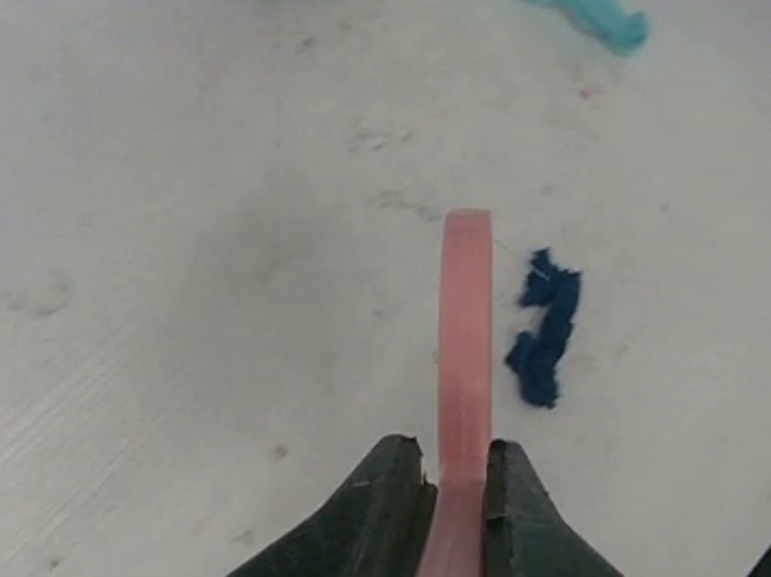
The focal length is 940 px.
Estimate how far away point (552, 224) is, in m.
0.438
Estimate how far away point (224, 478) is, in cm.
37.7
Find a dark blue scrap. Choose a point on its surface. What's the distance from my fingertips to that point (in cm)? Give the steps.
Where the fingertips would meet: at (455, 457), depth ≈ 14.9 cm
Dark blue scrap: at (552, 285), depth ≈ 42.9 cm
Forward = object depth - fingertip depth = 42.9 - 14.9 = 28.0 cm
Right of the fingertips ≈ 3.5 cm
Down from the fingertips ≈ -4.6 cm
Distance = sqrt(forward^2 + right^2 + down^2) = sqrt(28.0^2 + 3.5^2 + (-4.6)^2) = 28.6 cm
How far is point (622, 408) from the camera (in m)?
0.434
